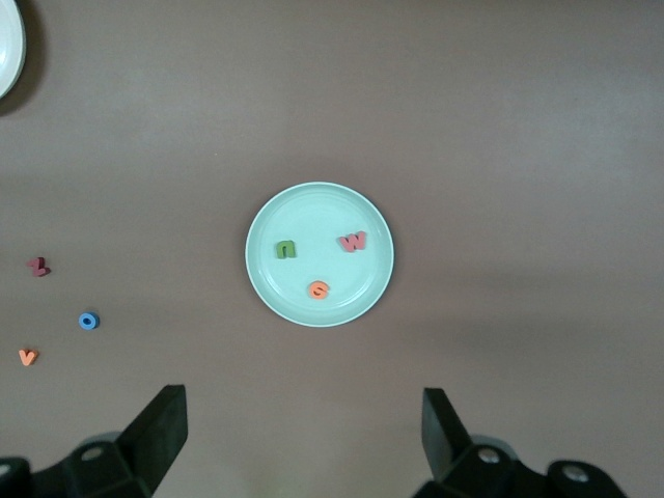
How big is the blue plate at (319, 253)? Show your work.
True span ≈ 19.9 cm
Edge pixels: (245, 254), (393, 254)
Span in the image = 393 - 245 = 148 px
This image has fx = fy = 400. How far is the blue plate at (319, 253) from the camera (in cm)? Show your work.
Depth = focal length × true span / span in the image = 400 × 19.9 / 148 = 53.8 cm
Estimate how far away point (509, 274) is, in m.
0.561
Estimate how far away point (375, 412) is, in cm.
60.4
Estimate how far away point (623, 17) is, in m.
0.499
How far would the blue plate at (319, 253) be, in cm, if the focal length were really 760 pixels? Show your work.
Depth = focal length × true span / span in the image = 760 × 19.9 / 148 = 102.2 cm
